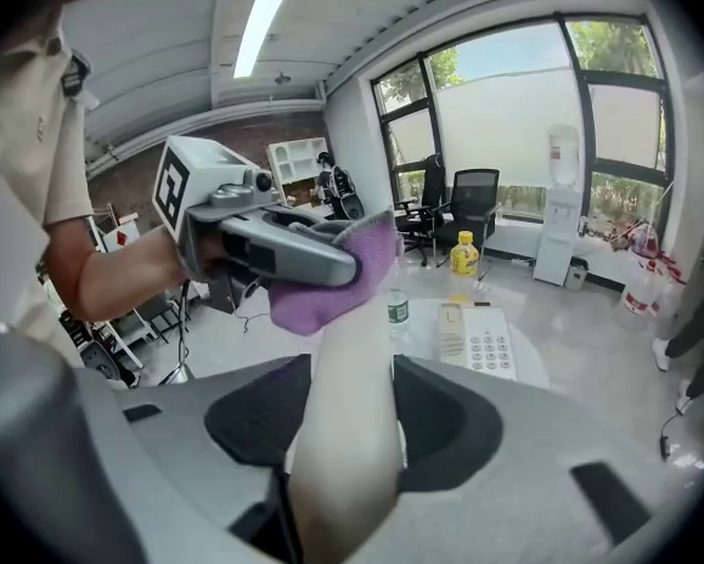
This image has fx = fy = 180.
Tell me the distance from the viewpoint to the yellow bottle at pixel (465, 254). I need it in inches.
I'd say 14.6 in.

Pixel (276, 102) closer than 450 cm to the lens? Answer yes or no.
Yes.

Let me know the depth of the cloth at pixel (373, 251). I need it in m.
Estimated at 0.130 m.

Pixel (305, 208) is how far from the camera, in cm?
Somewhere near 307.7 cm.

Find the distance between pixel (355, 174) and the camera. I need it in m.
About 2.975 m.

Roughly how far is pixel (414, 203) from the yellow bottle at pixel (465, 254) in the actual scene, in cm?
The distance is about 266.8 cm.

